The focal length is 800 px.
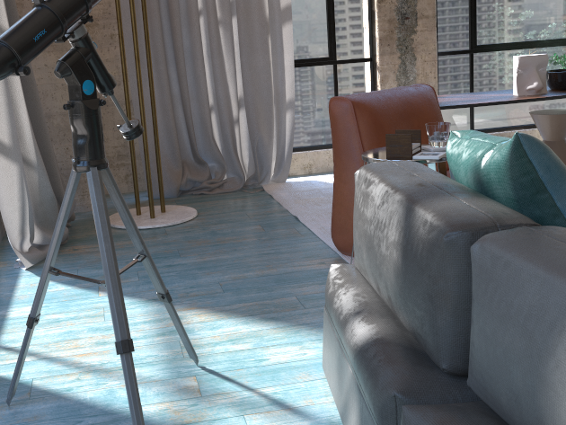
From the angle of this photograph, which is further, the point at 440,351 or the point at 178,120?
the point at 178,120

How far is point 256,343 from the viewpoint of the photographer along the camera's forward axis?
2.84 meters

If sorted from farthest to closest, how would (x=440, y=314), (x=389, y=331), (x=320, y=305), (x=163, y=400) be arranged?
(x=320, y=305)
(x=163, y=400)
(x=389, y=331)
(x=440, y=314)

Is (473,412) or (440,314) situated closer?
(473,412)

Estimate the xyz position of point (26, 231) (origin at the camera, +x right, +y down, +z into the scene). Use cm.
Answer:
(-131, 10, 400)

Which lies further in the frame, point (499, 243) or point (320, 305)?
point (320, 305)

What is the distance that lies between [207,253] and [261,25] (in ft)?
6.79

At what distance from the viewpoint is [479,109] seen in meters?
6.31

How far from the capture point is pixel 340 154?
3739 mm

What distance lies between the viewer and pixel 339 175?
3.76 metres

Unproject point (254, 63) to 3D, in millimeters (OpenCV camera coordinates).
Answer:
(-195, -1025, 5460)

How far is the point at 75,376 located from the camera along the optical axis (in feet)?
8.67

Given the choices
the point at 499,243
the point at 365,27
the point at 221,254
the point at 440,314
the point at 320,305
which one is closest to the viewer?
the point at 499,243

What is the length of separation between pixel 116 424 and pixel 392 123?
6.72ft

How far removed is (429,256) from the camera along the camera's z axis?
1.67 m

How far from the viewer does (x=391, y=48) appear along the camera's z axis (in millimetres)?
5957

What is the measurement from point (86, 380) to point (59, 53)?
2.91 metres

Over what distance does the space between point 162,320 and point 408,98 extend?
166 cm

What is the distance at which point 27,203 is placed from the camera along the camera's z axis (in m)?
3.95

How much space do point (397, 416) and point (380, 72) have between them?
181 inches

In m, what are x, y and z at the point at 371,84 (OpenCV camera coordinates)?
(0.67, -0.97, 6.07)

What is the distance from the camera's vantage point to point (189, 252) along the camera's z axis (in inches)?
160

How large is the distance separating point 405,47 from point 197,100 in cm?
165
